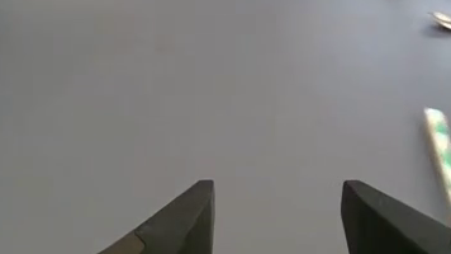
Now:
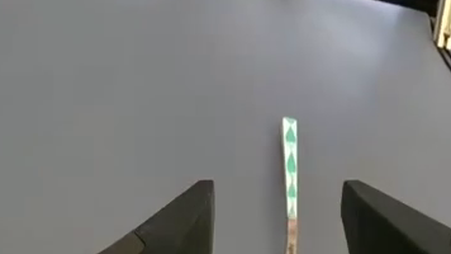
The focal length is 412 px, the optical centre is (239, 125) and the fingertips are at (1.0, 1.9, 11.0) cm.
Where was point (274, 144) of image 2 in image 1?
[419, 136]
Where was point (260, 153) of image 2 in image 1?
[405, 148]
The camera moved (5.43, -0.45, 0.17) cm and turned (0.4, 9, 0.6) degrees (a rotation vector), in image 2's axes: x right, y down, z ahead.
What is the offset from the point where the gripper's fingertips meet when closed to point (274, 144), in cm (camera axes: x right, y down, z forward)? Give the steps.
Same point in image 1: (419, 136)
Lens distortion: small
With the camera's turn undone = (419, 136) rotated by (-0.4, -9, -0.6) degrees = (346, 137)
Parallax in x = 346 - 274 = 72 px
Pixels from centre = 346 - 239 = 107 px
Depth = (focal length * move right - pixels from centre * move ahead) / parallax = (412 * 5.43 - 107 * 0.17) / 72 = (2237.16 - 18.19) / 72 = 2218.97 / 72 = 30.8 cm
Right of the camera = (x - centre x) * depth / focal length = (274 - 239) * 30.8 / 412 = 2.6 cm
Down from the camera = (y - centre y) * depth / focal length = (144 - 125) * 30.8 / 412 = 1.4 cm
Offset = (right, down, depth) - fingertips = (2.6, 1.4, 30.8) - (1.0, 1.9, 11.0) = (1.6, -0.5, 19.8) cm
Between the fingers? no
